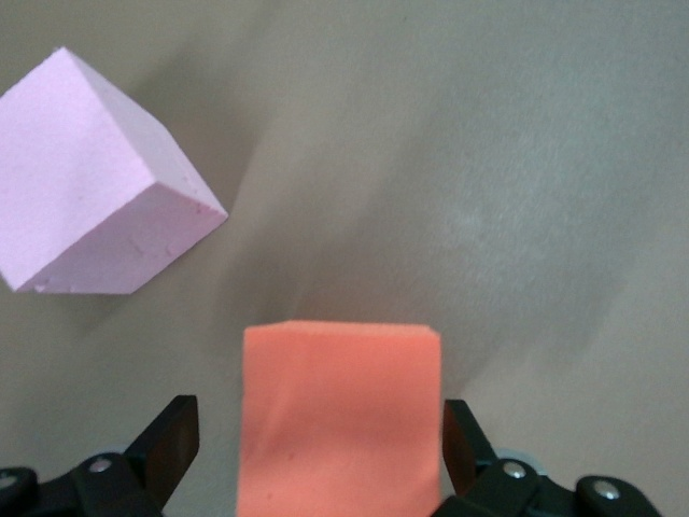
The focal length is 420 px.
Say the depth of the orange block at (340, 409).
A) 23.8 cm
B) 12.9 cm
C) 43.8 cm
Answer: B) 12.9 cm
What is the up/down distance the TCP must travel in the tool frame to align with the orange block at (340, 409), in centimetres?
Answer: Up by 2.0 cm
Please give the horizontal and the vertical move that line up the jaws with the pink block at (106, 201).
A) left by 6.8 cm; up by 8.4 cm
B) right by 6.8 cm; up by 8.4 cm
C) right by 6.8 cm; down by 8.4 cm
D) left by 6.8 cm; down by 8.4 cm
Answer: A) left by 6.8 cm; up by 8.4 cm
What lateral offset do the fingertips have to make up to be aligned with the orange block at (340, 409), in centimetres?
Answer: Right by 0.8 cm
